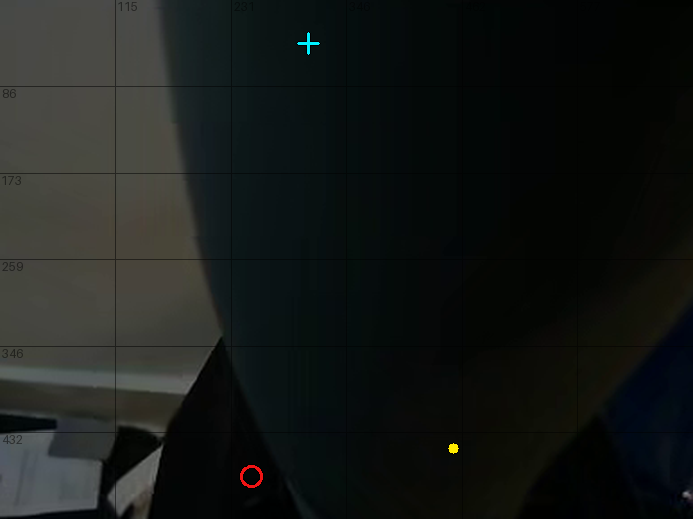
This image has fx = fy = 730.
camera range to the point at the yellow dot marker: 2.3 inches
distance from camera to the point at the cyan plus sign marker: 1.8 inches
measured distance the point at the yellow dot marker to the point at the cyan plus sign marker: 1.3 inches
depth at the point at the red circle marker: 2.6 inches
